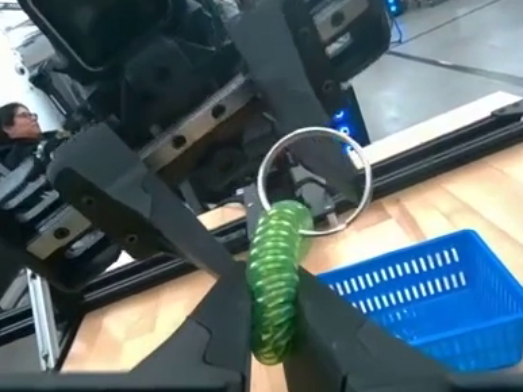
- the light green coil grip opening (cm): 1.1
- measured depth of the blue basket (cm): 41.5
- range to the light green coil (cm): 9.7
